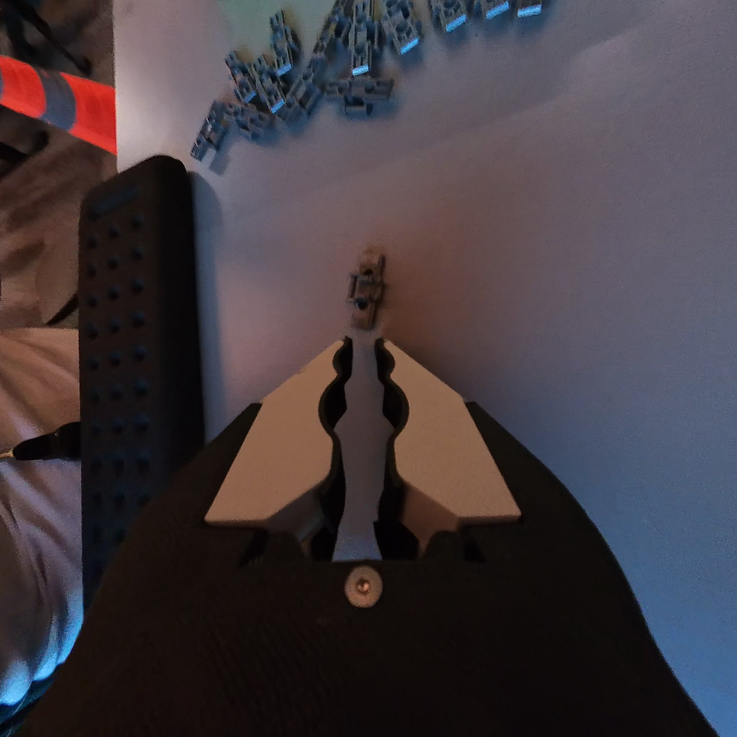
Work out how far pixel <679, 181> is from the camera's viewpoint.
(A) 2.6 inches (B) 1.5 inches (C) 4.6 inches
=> C
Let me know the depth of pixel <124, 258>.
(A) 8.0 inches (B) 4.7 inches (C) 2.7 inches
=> A
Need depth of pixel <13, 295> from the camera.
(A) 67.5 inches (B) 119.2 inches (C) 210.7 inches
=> A
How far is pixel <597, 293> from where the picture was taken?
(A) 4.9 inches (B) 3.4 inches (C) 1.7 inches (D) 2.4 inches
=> A
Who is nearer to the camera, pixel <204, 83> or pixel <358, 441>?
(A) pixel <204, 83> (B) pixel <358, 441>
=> B
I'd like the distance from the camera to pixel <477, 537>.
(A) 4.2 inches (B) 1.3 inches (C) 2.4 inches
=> C
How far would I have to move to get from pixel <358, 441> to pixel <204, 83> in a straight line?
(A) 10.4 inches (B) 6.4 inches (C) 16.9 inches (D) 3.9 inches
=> A
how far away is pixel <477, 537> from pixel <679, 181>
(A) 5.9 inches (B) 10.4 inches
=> A
